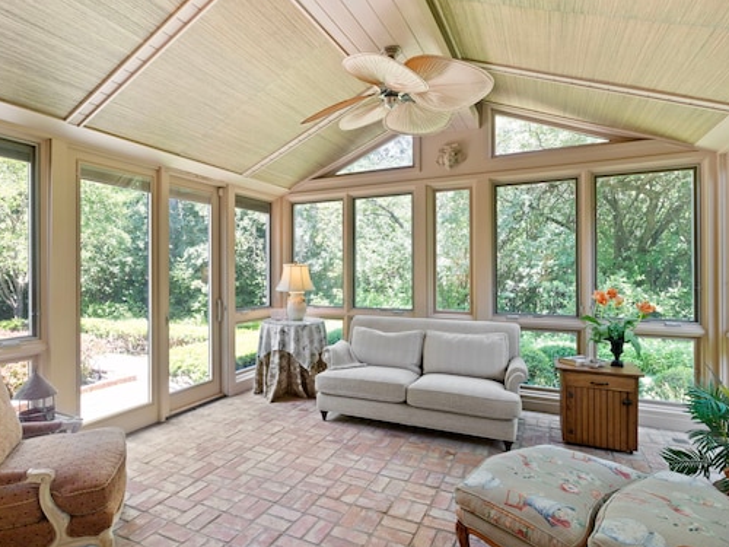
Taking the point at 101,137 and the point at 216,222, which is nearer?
the point at 101,137

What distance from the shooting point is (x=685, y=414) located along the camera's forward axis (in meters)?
3.75

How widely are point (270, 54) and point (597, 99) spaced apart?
100 inches

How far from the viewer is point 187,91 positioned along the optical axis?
288cm

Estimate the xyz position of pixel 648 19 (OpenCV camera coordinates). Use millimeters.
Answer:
(1379, -1251, 2092)

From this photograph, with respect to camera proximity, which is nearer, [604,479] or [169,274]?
[604,479]

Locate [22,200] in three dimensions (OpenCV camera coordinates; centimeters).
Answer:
(-247, -53, 269)

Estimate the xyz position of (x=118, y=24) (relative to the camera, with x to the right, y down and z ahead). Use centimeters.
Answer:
(-140, -142, 215)

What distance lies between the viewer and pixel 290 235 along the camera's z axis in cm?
531

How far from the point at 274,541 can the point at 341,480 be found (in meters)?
0.71

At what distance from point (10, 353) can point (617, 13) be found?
13.6ft

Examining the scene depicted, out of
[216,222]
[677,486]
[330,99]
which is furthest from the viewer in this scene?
[216,222]

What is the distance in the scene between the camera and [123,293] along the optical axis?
3.39 meters

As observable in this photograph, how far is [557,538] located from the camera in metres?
1.65

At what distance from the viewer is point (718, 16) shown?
77.2 inches

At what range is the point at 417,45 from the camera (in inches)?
114

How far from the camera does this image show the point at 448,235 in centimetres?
459

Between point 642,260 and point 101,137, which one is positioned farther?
point 642,260

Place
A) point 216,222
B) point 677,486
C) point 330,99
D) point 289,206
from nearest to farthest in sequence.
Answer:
point 677,486 → point 330,99 → point 216,222 → point 289,206

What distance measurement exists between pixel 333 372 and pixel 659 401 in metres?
2.92

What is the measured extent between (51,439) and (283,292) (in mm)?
3097

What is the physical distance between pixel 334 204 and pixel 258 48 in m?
2.49

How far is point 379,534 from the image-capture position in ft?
7.24
